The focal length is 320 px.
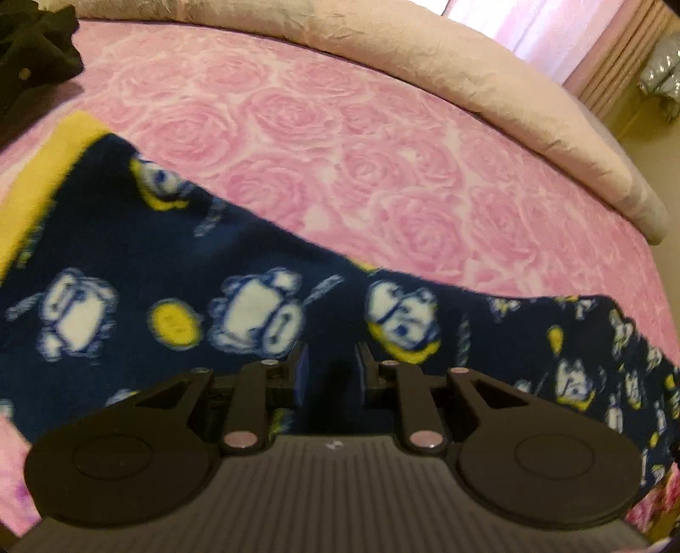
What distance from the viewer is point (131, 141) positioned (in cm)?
25.7

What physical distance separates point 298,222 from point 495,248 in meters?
0.225

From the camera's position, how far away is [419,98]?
0.490 meters

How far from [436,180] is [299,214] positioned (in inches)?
7.59

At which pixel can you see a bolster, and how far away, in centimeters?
[468, 77], 49.1 centimeters

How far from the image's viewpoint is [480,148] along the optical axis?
46.0cm

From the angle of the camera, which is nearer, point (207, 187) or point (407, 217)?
point (207, 187)

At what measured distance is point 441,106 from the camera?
0.500 meters

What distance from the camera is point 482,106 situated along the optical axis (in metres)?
0.509

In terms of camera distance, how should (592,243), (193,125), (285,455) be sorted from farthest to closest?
(592,243)
(193,125)
(285,455)

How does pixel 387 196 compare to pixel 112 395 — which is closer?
pixel 112 395

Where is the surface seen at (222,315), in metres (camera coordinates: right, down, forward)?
(-0.065, 0.025, 0.172)

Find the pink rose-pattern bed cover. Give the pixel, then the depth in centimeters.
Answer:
(340,141), 35.1 centimeters

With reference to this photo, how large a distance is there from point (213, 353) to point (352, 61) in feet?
1.875

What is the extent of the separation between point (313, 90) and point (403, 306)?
1.178 feet

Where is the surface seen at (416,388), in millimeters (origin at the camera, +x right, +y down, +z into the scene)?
(23, 33, 83)

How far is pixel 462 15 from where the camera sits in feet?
3.814

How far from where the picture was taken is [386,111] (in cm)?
42.7

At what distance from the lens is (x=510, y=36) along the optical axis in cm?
116.2

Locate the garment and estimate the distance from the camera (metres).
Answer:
(255,272), 0.188 metres
